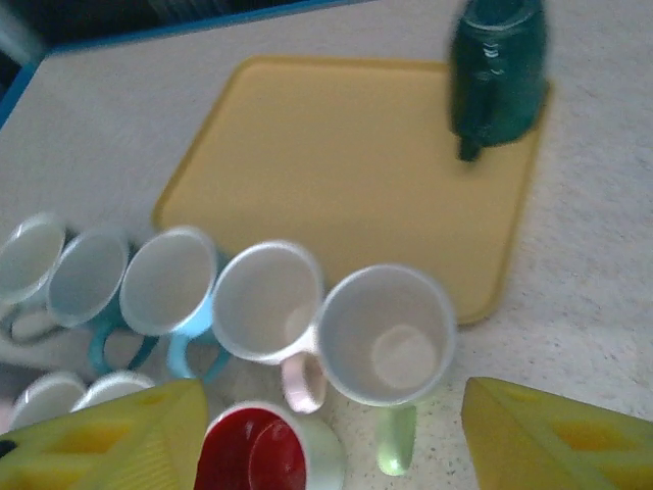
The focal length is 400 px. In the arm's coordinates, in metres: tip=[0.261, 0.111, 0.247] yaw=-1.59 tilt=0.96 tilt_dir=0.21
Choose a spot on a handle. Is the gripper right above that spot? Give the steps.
Handle: pixel (302, 377)
Going straight down, the gripper lands at: (431, 432)
Error right in the picture ≈ -0.069 m
Error up in the picture ≈ 0.030 m
Picture right, in the arm's axes = (cos(yaw), sin(yaw)) = (cos(-1.59), sin(-1.59)) = (-0.019, -1.000)
Picture up, in the arm's axes = (-sin(yaw), cos(yaw)) = (1.000, -0.019)
Move = error right × picture right + error up × picture up = -0.069 × (-0.019, -1.000) + 0.030 × (1.000, -0.019) = (0.031, 0.068) m
Goal = tip + move = (0.261, 0.111) + (0.031, 0.068) = (0.292, 0.179) m
Length of the move = √(0.031² + 0.068²) = 0.075 m
Lined up (within 0.02 m)? 0.075 ≥ 0.02, so no
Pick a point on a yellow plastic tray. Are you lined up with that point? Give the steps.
Yellow plastic tray: pixel (324, 153)
Going straight down, the gripper lands at: (431, 432)
Error right in the picture ≈ -0.080 m
Error up in the picture ≈ 0.274 m
Picture right, in the arm's axes = (cos(yaw), sin(yaw)) = (cos(-1.59), sin(-1.59)) = (-0.019, -1.000)
Picture up, in the arm's axes = (-sin(yaw), cos(yaw)) = (1.000, -0.019)
Move = error right × picture right + error up × picture up = -0.080 × (-0.019, -1.000) + 0.274 × (1.000, -0.019) = (0.276, 0.075) m
Goal = tip + move = (0.261, 0.111) + (0.276, 0.075) = (0.537, 0.186) m
Length of the move = √(0.276² + 0.075²) = 0.286 m
Lined up (within 0.02 m)? 0.286 ≥ 0.02, so no
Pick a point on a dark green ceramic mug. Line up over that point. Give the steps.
Dark green ceramic mug: pixel (500, 38)
Going straight down, the gripper lands at: (431, 432)
Error right in the picture ≈ 0.089 m
Error up in the picture ≈ 0.253 m
Picture right, in the arm's axes = (cos(yaw), sin(yaw)) = (cos(-1.59), sin(-1.59)) = (-0.019, -1.000)
Picture up, in the arm's axes = (-sin(yaw), cos(yaw)) = (1.000, -0.019)
Move = error right × picture right + error up × picture up = 0.089 × (-0.019, -1.000) + 0.253 × (1.000, -0.019) = (0.251, -0.094) m
Goal = tip + move = (0.261, 0.111) + (0.251, -0.094) = (0.512, 0.017) m
Length of the move = √(0.251² + (-0.094)²) = 0.268 m
Already lined up (within 0.02 m)? 0.268 ≥ 0.02, so no
